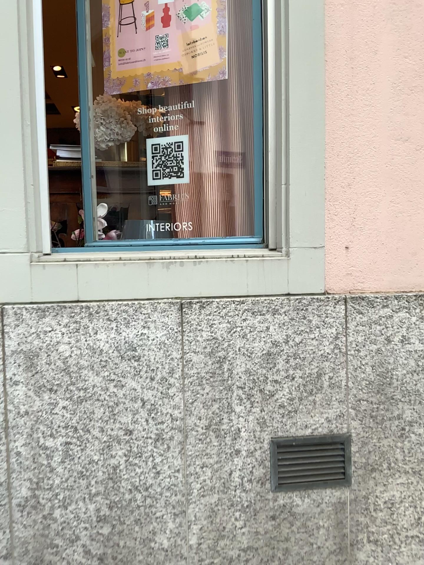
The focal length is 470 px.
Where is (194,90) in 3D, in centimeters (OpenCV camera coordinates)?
(-8, -89, 226)

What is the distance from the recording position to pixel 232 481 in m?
1.75

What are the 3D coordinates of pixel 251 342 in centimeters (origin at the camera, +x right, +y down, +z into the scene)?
(15, 24, 175)

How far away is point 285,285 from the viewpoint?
1.77 m

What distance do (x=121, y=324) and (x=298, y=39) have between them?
48.0 inches

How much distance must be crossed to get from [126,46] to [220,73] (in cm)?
47

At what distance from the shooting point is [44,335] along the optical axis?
167cm

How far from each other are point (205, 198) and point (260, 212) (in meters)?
0.37

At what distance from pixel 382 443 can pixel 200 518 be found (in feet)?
2.44

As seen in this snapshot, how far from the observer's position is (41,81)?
178cm

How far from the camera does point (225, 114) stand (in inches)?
87.7

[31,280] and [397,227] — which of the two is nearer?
[31,280]

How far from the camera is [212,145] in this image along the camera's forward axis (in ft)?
7.23

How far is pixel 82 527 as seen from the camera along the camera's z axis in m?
1.70

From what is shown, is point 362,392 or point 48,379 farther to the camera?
point 362,392

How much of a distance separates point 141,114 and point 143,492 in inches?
64.2

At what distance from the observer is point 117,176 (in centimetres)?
245

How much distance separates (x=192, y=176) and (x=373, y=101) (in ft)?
2.79

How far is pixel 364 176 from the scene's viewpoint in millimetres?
1792

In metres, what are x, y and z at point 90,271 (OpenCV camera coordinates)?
(-0.44, -0.02, 1.70)

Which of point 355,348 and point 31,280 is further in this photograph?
point 355,348
